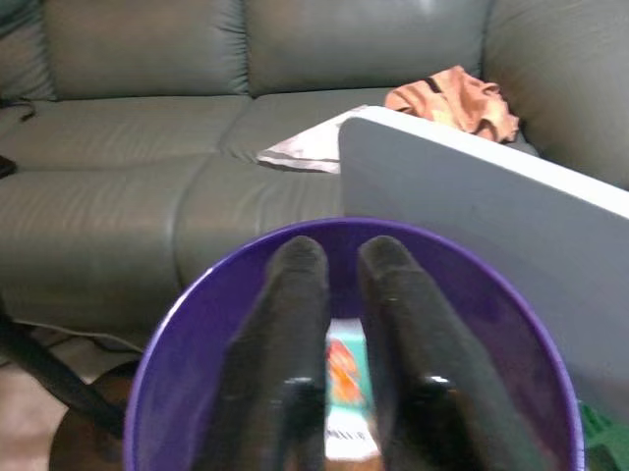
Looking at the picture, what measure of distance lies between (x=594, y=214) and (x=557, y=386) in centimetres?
12.0

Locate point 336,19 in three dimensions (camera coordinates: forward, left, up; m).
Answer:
(0.855, -0.050, 0.450)

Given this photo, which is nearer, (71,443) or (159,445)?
(159,445)

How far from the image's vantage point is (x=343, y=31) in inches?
33.77

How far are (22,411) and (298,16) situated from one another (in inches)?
42.50

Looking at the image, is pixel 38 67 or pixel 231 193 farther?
pixel 38 67

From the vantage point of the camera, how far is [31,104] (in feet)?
3.34

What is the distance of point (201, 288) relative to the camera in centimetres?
33.2

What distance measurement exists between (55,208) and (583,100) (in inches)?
33.19

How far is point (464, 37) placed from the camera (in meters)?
0.85

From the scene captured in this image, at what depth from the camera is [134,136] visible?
83.3 cm

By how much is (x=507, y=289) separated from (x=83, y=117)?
97.8cm

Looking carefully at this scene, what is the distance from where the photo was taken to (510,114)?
72.6 centimetres

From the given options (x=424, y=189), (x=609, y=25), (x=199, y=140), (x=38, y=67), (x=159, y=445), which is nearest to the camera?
(x=159, y=445)

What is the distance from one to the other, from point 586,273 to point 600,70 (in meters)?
0.42

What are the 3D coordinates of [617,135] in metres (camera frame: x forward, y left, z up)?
(0.498, -0.382, 0.116)

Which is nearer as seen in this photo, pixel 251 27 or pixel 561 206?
pixel 561 206

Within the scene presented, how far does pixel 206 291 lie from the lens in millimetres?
337

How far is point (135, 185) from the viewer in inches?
27.59

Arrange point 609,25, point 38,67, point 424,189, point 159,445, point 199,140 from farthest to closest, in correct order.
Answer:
point 38,67 → point 199,140 → point 609,25 → point 424,189 → point 159,445

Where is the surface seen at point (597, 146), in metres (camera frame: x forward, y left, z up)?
(0.517, -0.370, 0.107)

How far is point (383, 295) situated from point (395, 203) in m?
0.35

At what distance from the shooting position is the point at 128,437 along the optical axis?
251 mm
